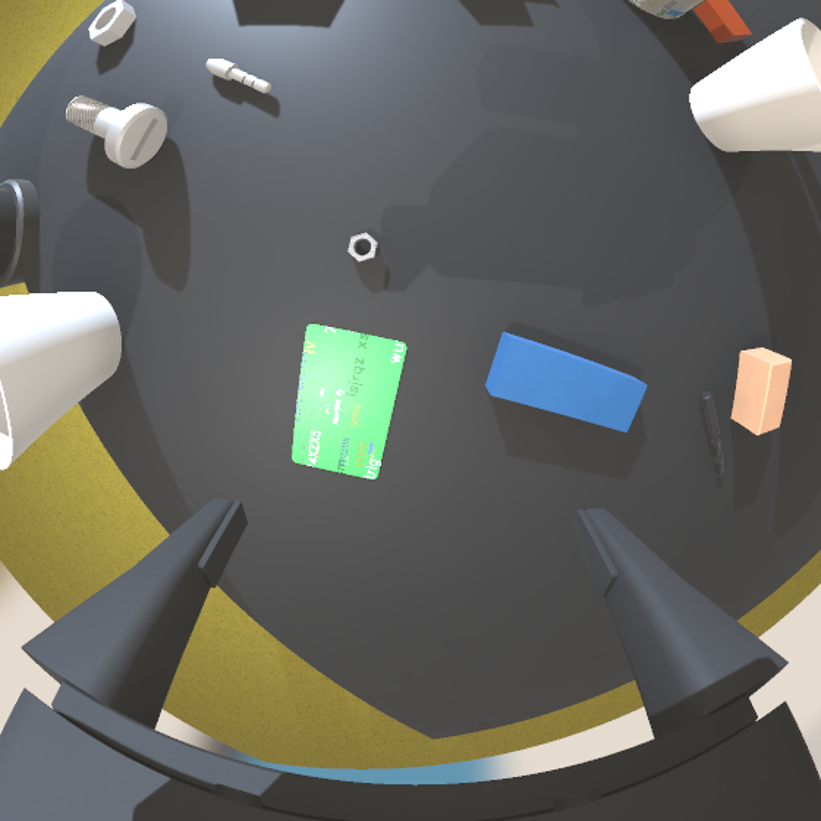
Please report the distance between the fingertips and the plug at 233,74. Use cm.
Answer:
22.9 cm.
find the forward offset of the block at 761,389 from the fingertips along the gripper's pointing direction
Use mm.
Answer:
93 mm.
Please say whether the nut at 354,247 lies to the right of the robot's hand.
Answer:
Nope.
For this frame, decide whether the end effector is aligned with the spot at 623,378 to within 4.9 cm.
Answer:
Nope.
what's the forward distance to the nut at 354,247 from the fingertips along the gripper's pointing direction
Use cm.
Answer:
11.6 cm.
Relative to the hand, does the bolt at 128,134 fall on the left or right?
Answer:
Left.
